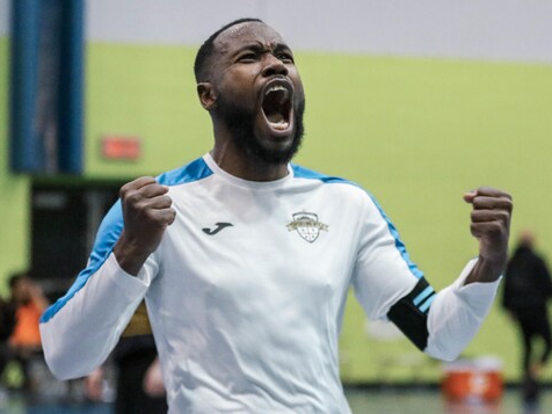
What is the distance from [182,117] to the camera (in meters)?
19.3

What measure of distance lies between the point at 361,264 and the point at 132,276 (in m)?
0.81

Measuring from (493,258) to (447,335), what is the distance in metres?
0.30

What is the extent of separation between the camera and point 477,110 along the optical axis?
2068 cm

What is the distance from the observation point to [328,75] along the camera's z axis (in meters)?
20.0

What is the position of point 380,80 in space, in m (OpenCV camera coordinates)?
(1.58, -1.90, 20.30)

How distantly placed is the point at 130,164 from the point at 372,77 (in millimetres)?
3933

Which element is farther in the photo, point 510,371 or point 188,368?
point 510,371

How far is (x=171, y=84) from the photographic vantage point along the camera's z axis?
19308 mm

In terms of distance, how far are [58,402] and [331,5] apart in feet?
24.1

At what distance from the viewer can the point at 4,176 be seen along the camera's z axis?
1854 centimetres

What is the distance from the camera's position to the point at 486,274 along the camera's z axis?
12.4ft

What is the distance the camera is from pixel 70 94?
1852 cm

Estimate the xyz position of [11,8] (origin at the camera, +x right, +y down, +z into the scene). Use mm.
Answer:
(-3645, -2728, 18583)

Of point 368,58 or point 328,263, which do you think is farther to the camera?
point 368,58

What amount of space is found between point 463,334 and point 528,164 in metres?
17.3

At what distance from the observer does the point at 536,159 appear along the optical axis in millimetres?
20856

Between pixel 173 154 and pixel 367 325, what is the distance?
3.77 meters

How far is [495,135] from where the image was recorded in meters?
20.8

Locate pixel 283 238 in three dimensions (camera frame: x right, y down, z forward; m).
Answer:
(0.02, 0.09, 3.91)

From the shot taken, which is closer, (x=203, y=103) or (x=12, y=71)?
(x=203, y=103)
